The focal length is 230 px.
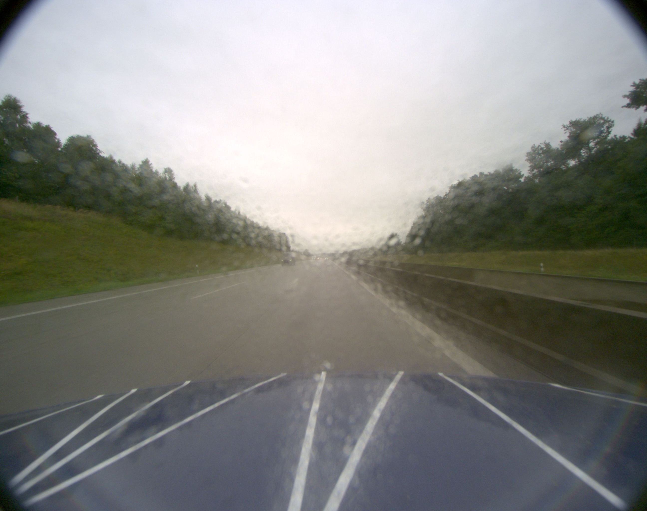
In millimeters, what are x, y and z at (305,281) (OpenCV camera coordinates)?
(-1243, 1524, 14841)

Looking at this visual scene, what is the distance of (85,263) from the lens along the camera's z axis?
17.0m

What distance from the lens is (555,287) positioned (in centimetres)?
562

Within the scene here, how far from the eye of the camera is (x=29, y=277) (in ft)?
42.3

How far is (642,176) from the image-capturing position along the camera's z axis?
27355 mm

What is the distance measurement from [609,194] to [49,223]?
213ft

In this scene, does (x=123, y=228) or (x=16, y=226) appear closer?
(x=16, y=226)

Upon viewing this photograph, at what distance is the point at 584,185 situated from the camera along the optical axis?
35.6 metres

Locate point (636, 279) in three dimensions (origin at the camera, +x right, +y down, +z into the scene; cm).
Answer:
(2148, 147, 1567)

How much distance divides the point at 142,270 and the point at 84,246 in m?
4.97

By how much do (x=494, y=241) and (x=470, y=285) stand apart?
58.6 m

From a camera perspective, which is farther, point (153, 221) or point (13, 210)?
point (153, 221)

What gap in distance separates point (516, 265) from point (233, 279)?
3597 cm

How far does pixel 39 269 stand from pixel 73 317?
450 inches

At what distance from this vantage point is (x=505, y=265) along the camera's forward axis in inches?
1286

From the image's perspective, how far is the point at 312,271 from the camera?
24.5 meters

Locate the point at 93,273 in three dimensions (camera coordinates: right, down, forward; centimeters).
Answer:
(-1631, 108, 1605)

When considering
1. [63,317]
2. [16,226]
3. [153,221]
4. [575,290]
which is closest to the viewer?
[575,290]

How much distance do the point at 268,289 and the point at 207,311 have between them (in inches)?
177

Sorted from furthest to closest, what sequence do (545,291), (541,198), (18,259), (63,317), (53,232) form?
(541,198) → (53,232) → (18,259) → (63,317) → (545,291)

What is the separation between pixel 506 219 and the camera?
5378 centimetres

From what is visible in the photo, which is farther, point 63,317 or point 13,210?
point 13,210

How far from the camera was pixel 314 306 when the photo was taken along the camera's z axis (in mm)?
7593
